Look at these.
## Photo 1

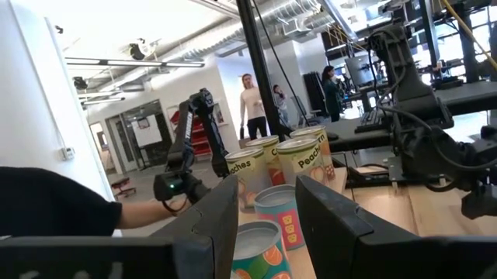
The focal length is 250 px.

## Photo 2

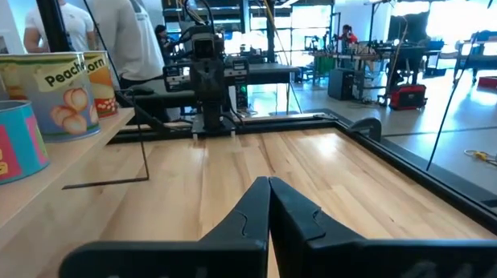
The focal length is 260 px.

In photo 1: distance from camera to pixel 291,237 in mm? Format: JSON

{"answer_mm": 284}

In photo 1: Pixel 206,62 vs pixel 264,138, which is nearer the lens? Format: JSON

{"answer": "pixel 264,138"}

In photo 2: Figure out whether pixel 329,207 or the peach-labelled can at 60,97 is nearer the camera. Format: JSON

{"answer": "peach-labelled can at 60,97"}

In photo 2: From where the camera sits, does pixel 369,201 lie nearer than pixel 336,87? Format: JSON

{"answer": true}

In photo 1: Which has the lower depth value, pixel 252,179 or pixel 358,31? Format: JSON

{"answer": "pixel 252,179"}

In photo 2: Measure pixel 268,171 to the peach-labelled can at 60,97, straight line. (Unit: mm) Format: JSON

{"answer_mm": 368}

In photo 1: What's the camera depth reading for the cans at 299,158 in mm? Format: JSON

{"answer_mm": 366}

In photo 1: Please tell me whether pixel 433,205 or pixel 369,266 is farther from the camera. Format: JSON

{"answer": "pixel 433,205"}

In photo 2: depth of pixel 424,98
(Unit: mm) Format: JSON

{"answer_mm": 4301}

